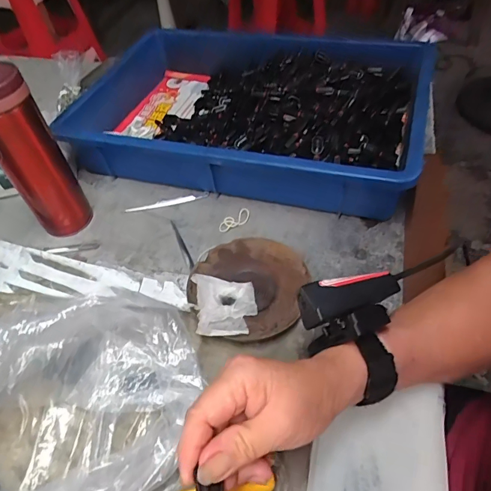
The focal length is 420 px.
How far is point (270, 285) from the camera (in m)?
0.401
